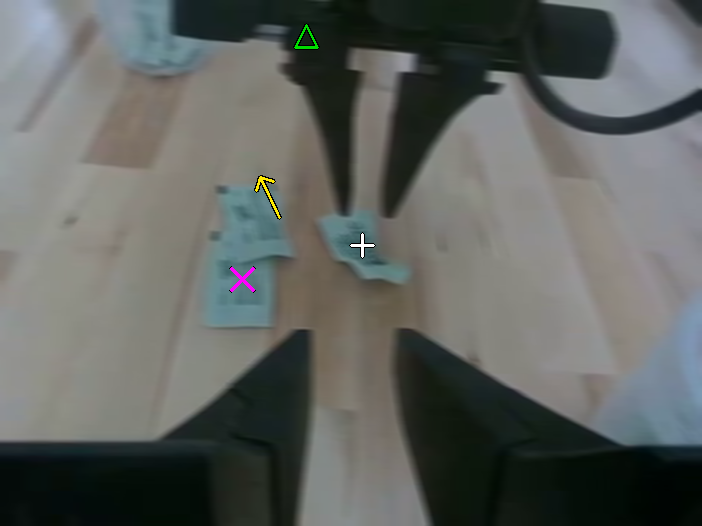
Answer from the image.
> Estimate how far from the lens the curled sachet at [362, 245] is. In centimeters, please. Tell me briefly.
Maybe 27.3 centimetres.
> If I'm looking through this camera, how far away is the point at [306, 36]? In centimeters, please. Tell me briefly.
Depth: 19.5 centimetres.
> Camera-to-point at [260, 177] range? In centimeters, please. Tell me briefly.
Close to 29.9 centimetres.
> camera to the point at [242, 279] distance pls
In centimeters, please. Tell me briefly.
24.7 centimetres from the camera.
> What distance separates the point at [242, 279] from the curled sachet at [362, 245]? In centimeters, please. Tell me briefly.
Close to 7.1 centimetres.
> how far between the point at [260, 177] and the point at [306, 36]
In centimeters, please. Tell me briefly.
roughly 11.9 centimetres
